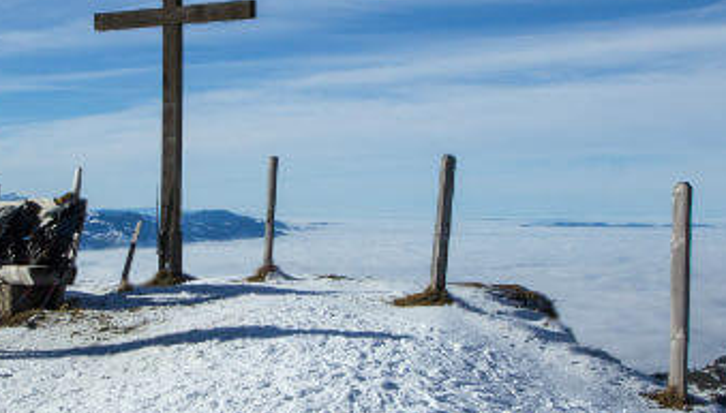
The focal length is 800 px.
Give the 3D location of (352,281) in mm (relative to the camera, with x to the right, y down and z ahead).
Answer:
(-299, 1562, 17342)

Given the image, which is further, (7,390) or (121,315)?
(121,315)

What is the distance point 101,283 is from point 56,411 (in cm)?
804

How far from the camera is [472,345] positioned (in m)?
9.87

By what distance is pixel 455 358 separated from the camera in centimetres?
918

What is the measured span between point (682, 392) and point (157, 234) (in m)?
9.61

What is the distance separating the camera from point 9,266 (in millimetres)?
11113

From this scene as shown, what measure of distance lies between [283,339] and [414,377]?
175 cm

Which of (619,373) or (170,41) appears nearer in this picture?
(619,373)

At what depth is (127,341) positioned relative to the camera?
32.0ft

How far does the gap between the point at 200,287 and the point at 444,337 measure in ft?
18.1

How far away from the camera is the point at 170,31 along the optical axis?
15000 millimetres

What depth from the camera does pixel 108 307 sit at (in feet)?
39.7

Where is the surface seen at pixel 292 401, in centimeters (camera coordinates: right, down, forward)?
(-65, 170, 723)

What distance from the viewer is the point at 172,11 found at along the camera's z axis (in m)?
14.9

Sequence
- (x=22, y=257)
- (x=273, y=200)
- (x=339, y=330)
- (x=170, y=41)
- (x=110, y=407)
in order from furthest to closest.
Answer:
(x=273, y=200)
(x=170, y=41)
(x=22, y=257)
(x=339, y=330)
(x=110, y=407)

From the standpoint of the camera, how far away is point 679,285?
399 inches

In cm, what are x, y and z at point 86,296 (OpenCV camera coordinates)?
(-454, 150, 1283)

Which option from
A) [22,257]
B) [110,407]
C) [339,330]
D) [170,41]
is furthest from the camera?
[170,41]

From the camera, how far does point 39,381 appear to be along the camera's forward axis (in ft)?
26.6

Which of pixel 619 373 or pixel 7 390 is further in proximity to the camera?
pixel 619 373

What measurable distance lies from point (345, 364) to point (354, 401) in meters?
0.98

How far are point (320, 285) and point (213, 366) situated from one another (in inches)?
295
